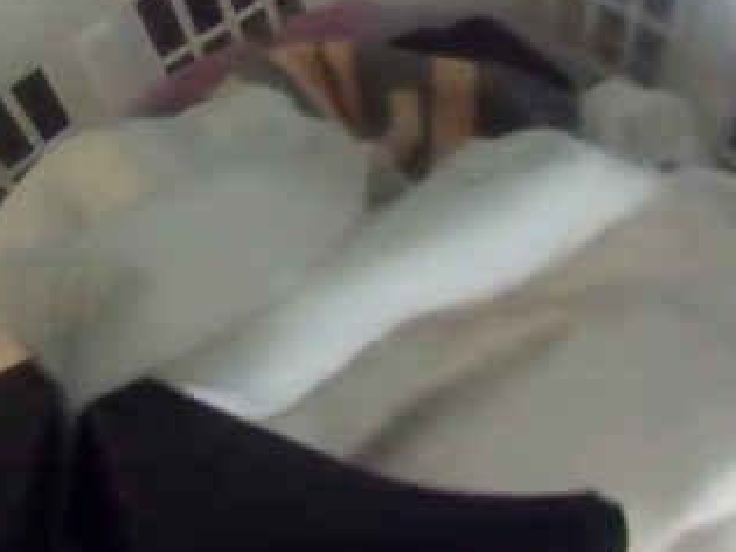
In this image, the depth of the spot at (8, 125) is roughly 305 mm.
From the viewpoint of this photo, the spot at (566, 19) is 362 mm away.
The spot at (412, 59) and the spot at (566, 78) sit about 110 mm from each other.
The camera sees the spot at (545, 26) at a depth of 374 mm.
